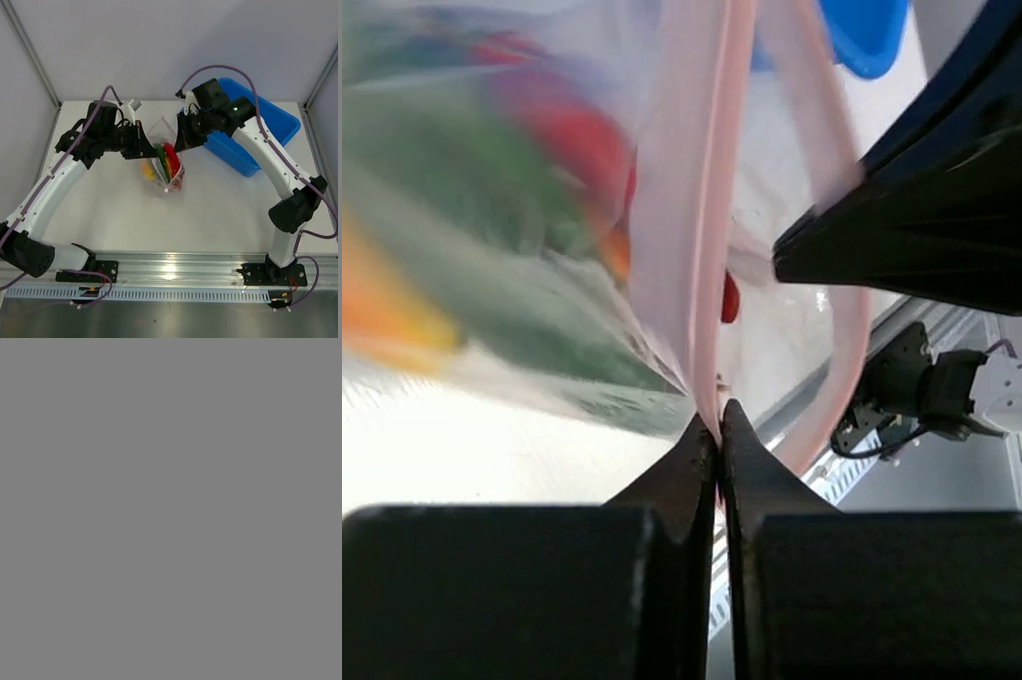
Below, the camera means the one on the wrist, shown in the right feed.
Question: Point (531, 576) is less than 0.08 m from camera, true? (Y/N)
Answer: Y.

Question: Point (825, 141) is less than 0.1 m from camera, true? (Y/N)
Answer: N.

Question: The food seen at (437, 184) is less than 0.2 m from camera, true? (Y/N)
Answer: N.

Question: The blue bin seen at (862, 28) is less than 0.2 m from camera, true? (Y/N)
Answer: N.

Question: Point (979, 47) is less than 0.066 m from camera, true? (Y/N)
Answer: N.

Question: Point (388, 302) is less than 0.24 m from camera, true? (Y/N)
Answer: N.

